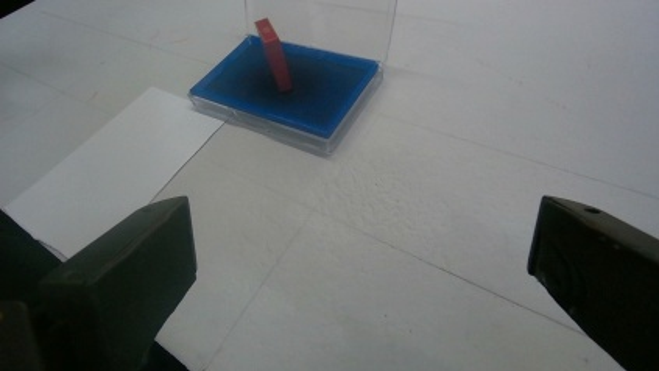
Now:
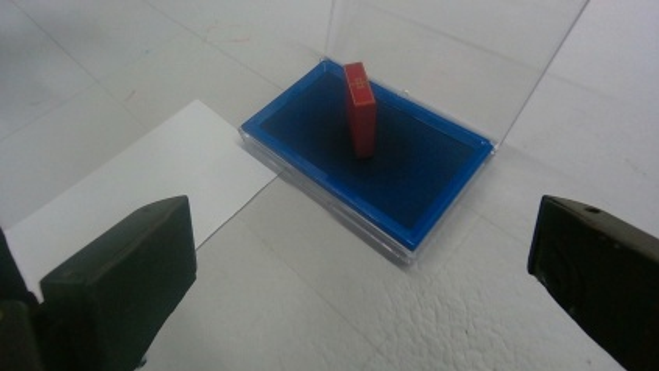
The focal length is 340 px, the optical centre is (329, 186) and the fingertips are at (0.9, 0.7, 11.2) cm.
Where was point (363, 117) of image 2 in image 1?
[273, 53]
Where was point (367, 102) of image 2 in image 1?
[273, 39]
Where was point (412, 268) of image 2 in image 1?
[333, 156]
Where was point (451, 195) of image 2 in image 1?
[350, 99]
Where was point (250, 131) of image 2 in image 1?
[197, 93]
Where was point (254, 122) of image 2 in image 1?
[200, 85]
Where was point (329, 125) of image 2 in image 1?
[258, 78]
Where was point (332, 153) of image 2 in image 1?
[262, 94]
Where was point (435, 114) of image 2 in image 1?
[329, 53]
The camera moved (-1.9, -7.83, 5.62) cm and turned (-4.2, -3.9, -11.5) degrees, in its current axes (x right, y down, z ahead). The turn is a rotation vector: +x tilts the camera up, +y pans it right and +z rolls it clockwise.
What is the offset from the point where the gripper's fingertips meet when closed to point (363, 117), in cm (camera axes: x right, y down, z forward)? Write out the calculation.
Same point in image 1: (273, 53)
Lens distortion: small
With the camera's turn undone = (273, 53) rotated by (4.2, 3.9, 11.5) degrees = (326, 18)
Shift in y = 18 − 117 = -99 px
Pixels from centre = 18 − 186 = -168 px
Depth = (focal length × move down − pixels from centre × move ahead) ÷ shift = (340 × (-7.83) − (-168) × 5.62) ÷ (-99) = (-2662.2 − (-944.16)) ÷ (-99) = -1718.04 ÷ (-99) = 17.4 cm
Right of the camera = (x − centre x) × depth ÷ focal length = (363 − 329) × 17.4 ÷ 340 = 1.7 cm
Down from the camera = (y − centre y) × depth ÷ focal length = (117 − 186) × 17.4 ÷ 340 = -3.5 cm
From the fingertips = (right, down, depth) − fingertips = (1.7, -3.5, 17.4) − (0.9, 0.7, 11.2) = (0.8, -4.2, 6.2) cm
Would closing now pinch that exact spot? no
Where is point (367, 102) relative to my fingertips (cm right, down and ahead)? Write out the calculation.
Same point in image 1: (273, 39)
Lens distortion: small
With the camera's turn undone = (273, 39) rotated by (4.2, 3.9, 11.5) degrees = (329, 3)
Shift in y = 3 − 102 = -99 px
Pixels from centre = 3 − 186 = -183 px
Depth = (focal length × move down − pixels from centre × move ahead) ÷ shift = (340 × (-7.83) − (-183) × 5.62) ÷ (-99) = (-2662.2 − (-1028.46)) ÷ (-99) = -1633.74 ÷ (-99) = 16.5 cm
Right of the camera = (x − centre x) × depth ÷ focal length = (367 − 329) × 16.5 ÷ 340 = 1.8 cm
Down from the camera = (y − centre y) × depth ÷ focal length = (102 − 186) × 16.5 ÷ 340 = -4.1 cm
From the fingertips = (right, down, depth) − fingertips = (1.8, -4.1, 16.5) − (0.9, 0.7, 11.2) = (0.9, -4.8, 5.3) cm
Would closing now pinch that exact spot? no
